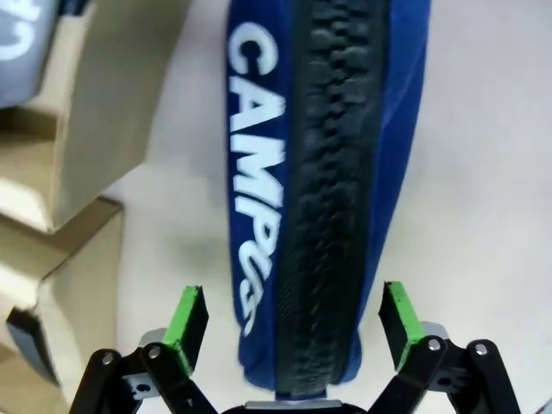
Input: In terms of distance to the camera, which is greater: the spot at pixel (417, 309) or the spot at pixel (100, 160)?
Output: spot at pixel (417, 309)
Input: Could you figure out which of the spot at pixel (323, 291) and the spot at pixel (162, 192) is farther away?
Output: spot at pixel (162, 192)
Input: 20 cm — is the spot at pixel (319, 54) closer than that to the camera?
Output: yes
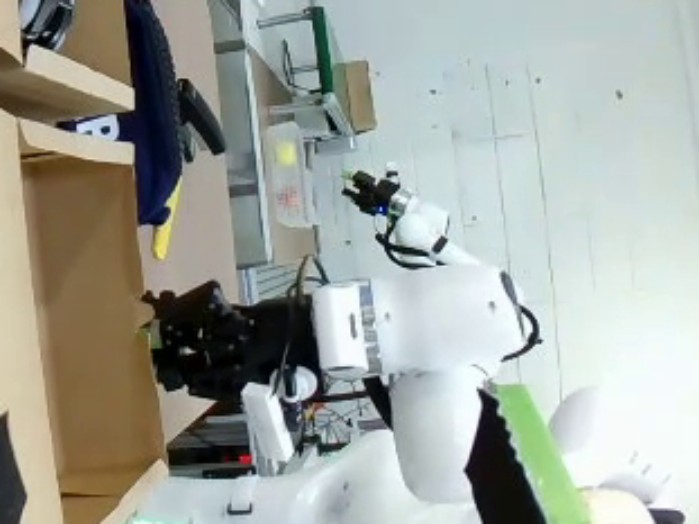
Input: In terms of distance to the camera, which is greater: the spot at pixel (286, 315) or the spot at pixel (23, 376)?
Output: spot at pixel (286, 315)
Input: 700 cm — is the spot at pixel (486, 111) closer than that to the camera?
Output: yes
